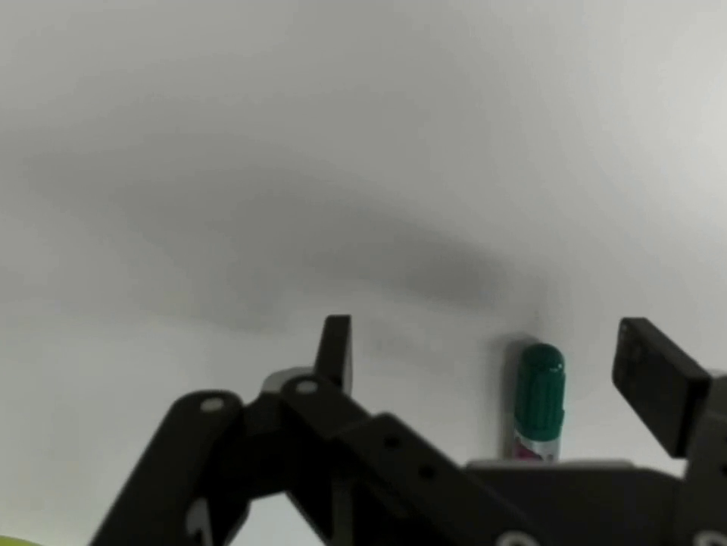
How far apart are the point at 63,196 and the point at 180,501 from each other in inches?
3.85

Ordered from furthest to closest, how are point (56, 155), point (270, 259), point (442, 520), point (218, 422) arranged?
point (270, 259) > point (56, 155) > point (218, 422) > point (442, 520)

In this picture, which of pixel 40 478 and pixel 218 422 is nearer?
pixel 218 422

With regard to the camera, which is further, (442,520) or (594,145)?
(594,145)

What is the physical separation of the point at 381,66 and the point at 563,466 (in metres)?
0.105

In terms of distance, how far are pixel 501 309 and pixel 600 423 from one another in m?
0.074

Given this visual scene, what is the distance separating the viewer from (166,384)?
180 mm

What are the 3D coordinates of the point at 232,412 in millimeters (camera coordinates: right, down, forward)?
(-26, 27, 110)

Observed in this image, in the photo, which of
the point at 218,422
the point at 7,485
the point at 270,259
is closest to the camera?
the point at 218,422

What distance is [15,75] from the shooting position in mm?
135

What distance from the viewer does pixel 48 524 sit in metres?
0.201

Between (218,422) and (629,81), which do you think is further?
(629,81)

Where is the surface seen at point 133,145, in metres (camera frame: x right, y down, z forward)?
(-0.059, -0.033, 0.145)

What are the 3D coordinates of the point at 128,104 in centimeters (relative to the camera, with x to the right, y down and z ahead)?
(-5.8, -4.2, 14.1)

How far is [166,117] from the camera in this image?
14.4cm

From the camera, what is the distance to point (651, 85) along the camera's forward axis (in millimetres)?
157

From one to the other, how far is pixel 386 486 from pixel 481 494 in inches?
0.56

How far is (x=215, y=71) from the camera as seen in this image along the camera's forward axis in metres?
0.140

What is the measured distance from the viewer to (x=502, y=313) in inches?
7.34

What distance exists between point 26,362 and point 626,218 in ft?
0.625

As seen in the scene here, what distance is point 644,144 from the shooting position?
16.5 cm

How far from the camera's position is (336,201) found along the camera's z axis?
16.0 cm

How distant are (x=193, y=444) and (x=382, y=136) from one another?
0.093m
